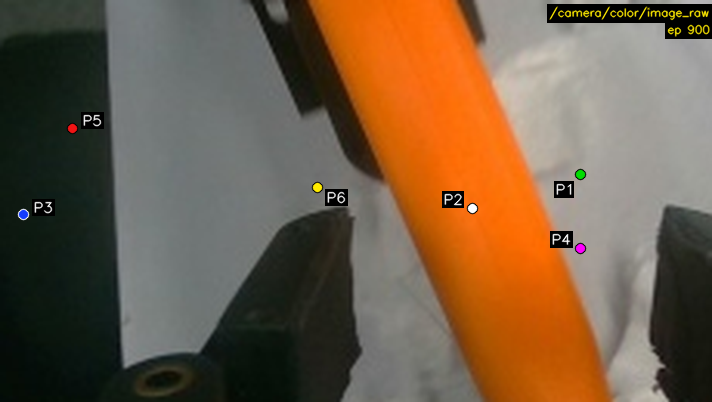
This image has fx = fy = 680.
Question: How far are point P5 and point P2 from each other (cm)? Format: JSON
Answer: {"estimate_cm": 26.8}

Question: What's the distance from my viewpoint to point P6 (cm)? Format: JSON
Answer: {"estimate_cm": 22.0}

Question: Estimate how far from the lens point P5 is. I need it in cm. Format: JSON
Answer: {"estimate_cm": 31.1}

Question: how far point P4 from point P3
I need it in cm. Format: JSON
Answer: {"estimate_cm": 22.7}

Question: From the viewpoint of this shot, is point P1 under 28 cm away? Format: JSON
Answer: {"estimate": true}

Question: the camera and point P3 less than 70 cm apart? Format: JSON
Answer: {"estimate": true}

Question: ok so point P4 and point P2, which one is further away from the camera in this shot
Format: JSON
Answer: {"estimate": "point P4"}

